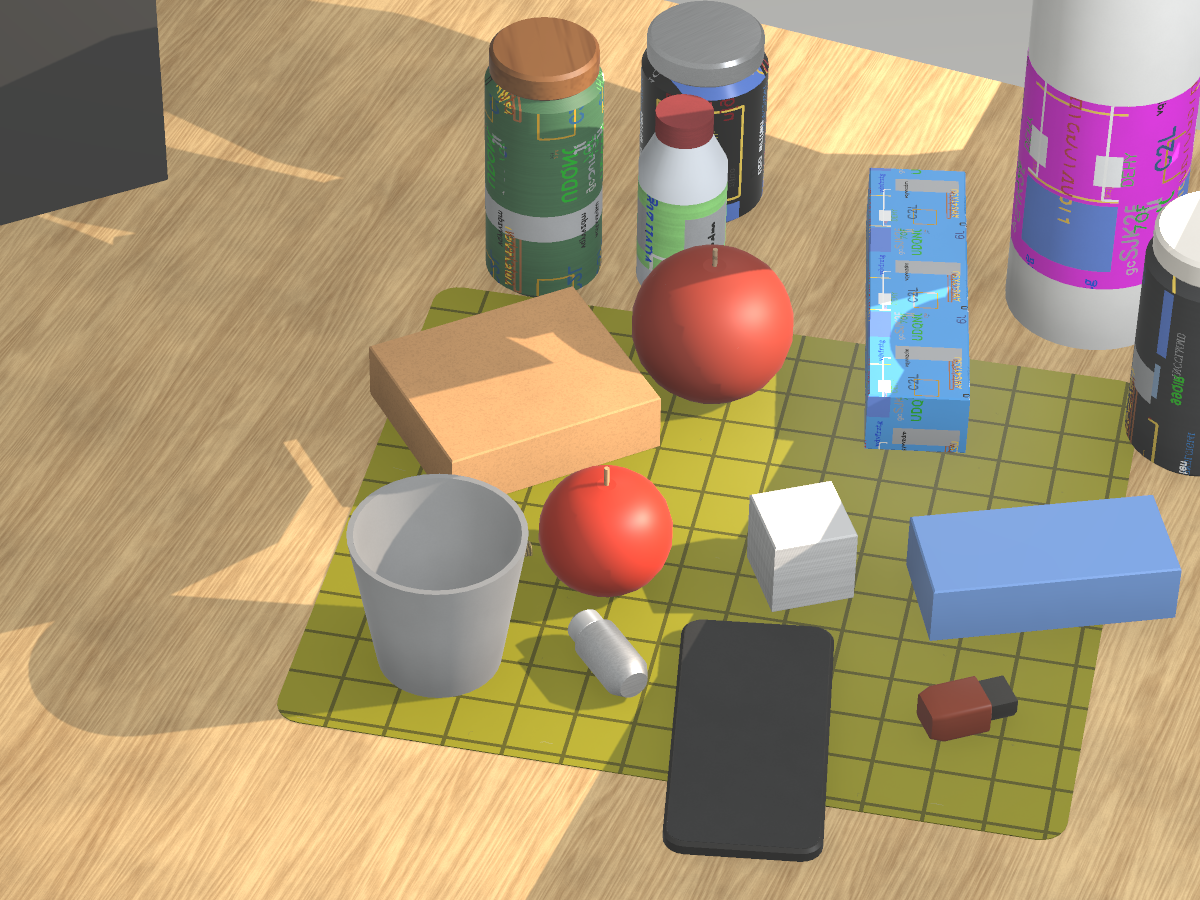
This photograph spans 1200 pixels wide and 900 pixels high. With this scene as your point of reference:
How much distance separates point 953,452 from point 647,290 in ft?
0.57

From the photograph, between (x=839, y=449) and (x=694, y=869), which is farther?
(x=839, y=449)

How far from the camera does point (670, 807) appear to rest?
75.24 inches

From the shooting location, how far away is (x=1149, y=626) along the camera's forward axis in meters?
2.02

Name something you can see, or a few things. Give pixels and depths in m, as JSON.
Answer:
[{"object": "cube", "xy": [801, 546], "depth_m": 1.999}, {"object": "plug", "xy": [964, 707], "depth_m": 1.949}]

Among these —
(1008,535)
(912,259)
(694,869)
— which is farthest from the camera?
(912,259)

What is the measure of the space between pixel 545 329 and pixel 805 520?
0.654 ft

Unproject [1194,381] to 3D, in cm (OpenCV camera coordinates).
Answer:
(29.0, -3.3, 205.7)

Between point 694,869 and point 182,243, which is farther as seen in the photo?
point 182,243

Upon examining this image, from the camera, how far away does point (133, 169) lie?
2038 mm

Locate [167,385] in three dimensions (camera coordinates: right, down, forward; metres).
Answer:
(-0.221, -0.033, 2.148)

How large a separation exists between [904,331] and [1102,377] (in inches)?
4.37

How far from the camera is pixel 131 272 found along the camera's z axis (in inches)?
87.35

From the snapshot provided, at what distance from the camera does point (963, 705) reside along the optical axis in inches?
76.77

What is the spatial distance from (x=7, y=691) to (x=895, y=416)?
46.2cm

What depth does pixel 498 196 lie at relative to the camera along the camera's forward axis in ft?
7.11

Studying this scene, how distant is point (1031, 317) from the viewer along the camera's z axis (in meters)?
2.18

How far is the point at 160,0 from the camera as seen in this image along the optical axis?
2410 millimetres
